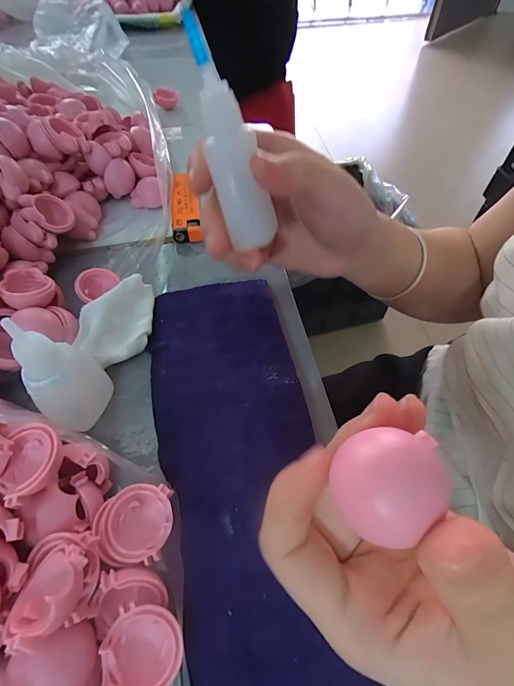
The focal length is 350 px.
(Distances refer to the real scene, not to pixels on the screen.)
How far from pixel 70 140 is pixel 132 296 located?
139 millimetres

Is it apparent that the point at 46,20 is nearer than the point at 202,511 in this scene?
No

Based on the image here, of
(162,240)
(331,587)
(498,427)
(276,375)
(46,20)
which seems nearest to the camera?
(331,587)

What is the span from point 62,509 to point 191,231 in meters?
0.204

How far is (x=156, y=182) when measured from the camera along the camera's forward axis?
0.292 meters

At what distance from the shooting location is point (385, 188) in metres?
1.031

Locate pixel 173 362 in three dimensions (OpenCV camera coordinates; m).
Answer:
(-0.050, 0.012, 0.207)

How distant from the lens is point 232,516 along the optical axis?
0.538ft

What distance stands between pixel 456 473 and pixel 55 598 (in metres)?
0.284

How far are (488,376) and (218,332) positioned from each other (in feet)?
0.607

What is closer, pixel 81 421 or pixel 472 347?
pixel 81 421

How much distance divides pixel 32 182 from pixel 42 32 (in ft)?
1.211

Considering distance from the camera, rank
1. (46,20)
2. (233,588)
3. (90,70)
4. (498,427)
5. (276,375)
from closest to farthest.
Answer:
(233,588) → (276,375) → (498,427) → (90,70) → (46,20)

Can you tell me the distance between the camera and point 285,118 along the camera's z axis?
1.262 metres

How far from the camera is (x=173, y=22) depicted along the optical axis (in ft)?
2.036

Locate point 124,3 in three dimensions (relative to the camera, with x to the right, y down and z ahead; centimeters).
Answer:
(-23.9, -61.4, 62.5)

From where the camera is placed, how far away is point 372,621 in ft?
0.353

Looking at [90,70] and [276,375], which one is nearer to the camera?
[276,375]

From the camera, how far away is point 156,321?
228 millimetres

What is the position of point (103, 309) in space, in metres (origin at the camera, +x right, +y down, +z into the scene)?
(-0.097, -0.021, 0.218)

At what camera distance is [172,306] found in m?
0.237

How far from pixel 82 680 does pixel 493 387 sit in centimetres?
26.4

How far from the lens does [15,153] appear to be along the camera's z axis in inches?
9.90
